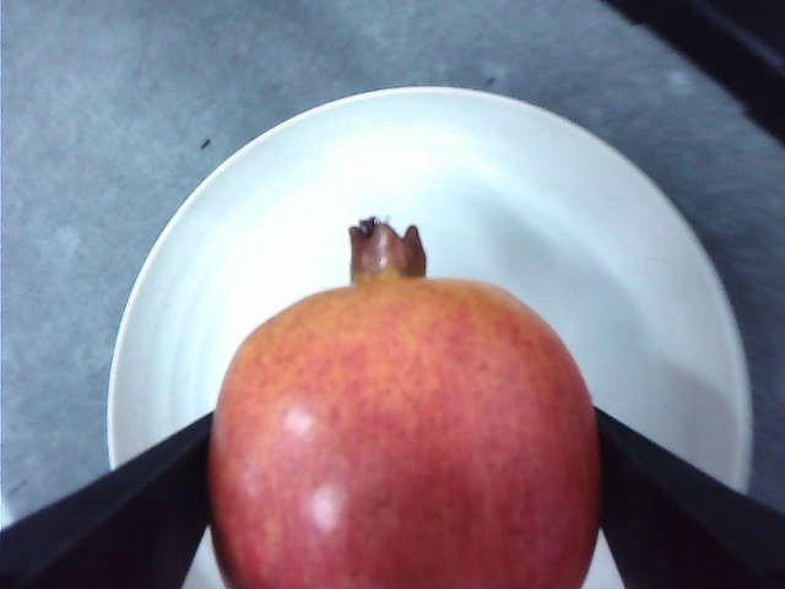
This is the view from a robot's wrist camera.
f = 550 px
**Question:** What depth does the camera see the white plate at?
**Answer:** 19.5 cm.

